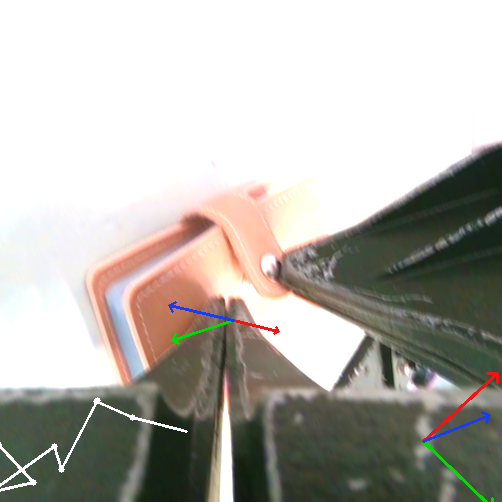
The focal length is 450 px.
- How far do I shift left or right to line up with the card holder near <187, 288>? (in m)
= left by 0.012
